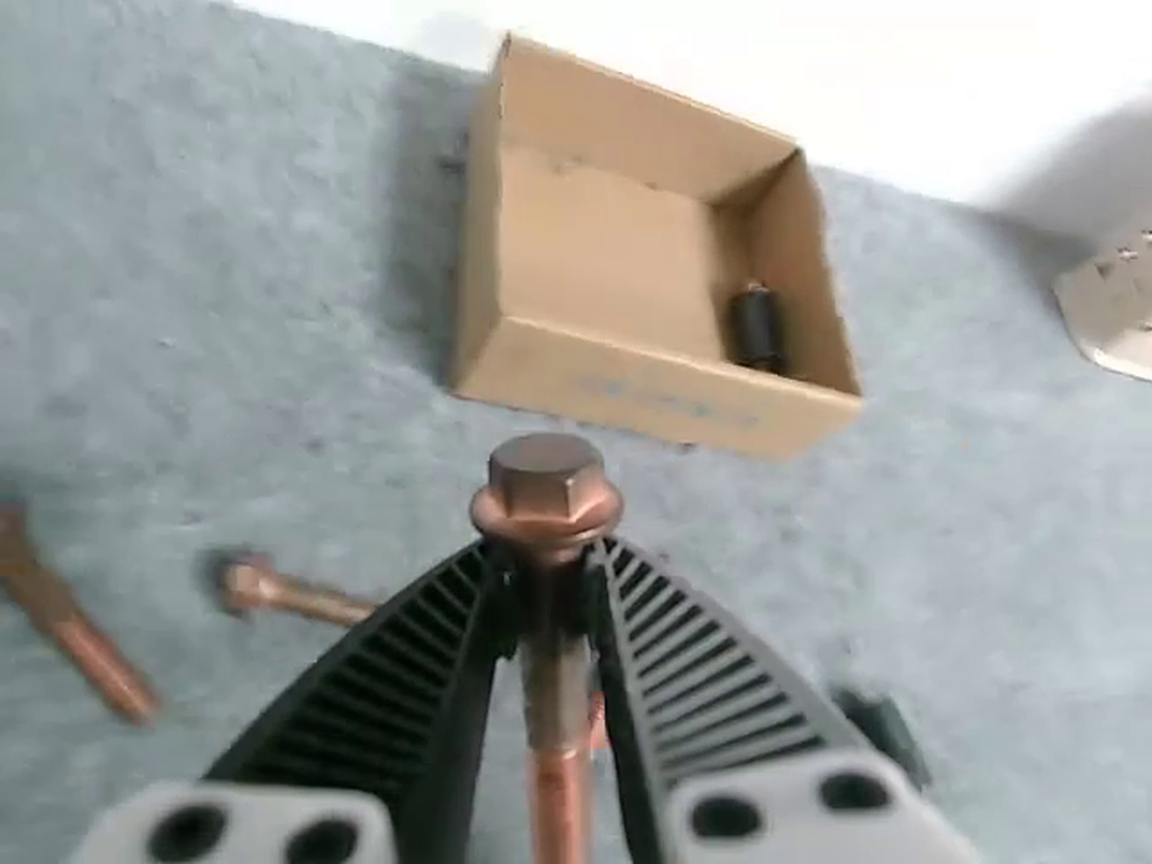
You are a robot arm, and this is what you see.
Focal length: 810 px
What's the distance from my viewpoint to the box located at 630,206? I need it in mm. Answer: About 395 mm
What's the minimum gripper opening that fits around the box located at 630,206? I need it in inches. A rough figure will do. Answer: About 6 in
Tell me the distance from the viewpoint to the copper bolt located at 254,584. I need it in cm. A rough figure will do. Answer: About 23 cm
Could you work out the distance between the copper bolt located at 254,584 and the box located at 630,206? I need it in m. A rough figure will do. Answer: About 0.25 m
